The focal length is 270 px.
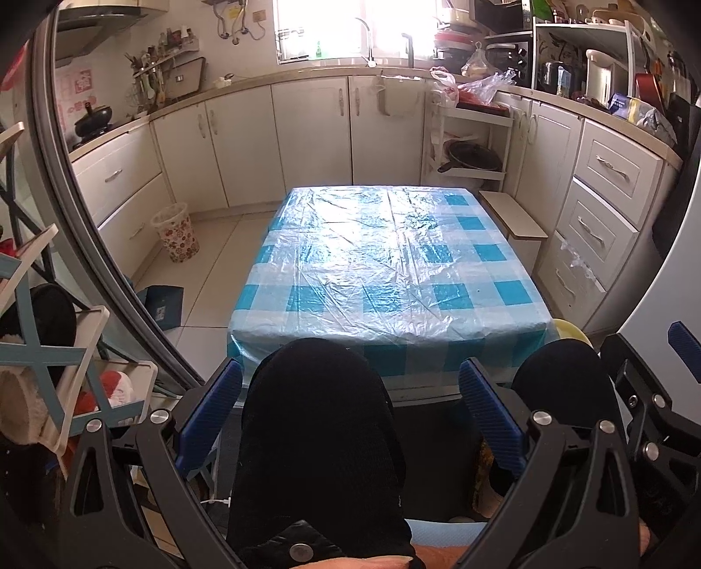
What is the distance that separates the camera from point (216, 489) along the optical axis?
51.1cm

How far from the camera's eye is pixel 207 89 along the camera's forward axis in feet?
4.15

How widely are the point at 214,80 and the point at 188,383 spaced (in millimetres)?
1828

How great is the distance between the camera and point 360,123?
1128 millimetres

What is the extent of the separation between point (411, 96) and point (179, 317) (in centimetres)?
133.5

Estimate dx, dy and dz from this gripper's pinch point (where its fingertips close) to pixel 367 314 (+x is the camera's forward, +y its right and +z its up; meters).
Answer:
(0.237, 0.025, -0.006)

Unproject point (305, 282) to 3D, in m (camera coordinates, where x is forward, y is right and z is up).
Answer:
(0.421, -0.069, 0.003)

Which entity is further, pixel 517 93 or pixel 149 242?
pixel 149 242

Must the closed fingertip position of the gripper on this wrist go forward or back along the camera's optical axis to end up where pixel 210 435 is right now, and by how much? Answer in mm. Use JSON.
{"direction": "back", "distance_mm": 54}

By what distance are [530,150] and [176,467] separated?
125.7cm

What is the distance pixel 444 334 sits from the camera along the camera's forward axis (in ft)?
1.09

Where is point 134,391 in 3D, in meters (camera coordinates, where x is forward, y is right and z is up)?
(0.350, -0.397, -0.198)

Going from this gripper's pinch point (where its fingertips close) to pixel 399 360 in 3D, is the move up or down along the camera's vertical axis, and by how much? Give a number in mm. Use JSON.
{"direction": "down", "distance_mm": 66}

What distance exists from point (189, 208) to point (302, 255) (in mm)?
1347

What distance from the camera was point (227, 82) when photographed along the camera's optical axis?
45.19 inches

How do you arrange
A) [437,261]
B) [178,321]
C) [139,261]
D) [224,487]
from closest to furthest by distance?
[437,261] < [224,487] < [178,321] < [139,261]

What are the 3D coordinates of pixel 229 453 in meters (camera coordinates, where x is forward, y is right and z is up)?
(0.594, -0.336, -0.476)

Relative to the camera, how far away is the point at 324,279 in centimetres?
42.4

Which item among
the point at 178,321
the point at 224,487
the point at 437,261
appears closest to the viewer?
the point at 437,261

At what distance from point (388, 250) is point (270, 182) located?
1.11 m

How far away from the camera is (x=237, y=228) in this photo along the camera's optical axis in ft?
4.55

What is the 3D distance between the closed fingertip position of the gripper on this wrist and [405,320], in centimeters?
23.8

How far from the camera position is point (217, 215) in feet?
4.78

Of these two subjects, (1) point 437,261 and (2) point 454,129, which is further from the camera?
(2) point 454,129

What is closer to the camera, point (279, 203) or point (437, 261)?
point (437, 261)

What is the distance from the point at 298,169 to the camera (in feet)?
4.26

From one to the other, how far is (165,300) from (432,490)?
120.2 cm
